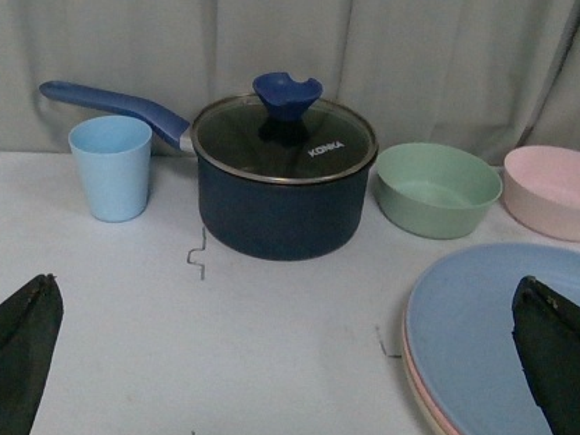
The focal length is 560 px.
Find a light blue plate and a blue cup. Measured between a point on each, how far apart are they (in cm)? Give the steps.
Light blue plate: pixel (458, 321), depth: about 42.2 cm
Blue cup: pixel (108, 176), depth: about 50.3 cm
Offset across the image: about 30.3 cm
Depth offset = 50.3 - 42.2 = 8.1 cm
Total distance = sqrt(offset across the image^2 + depth offset^2) = sqrt(30.3^2 + 8.1^2) = 31.4 cm
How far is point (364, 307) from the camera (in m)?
0.45
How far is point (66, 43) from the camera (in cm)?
55.6
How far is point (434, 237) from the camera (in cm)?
52.6
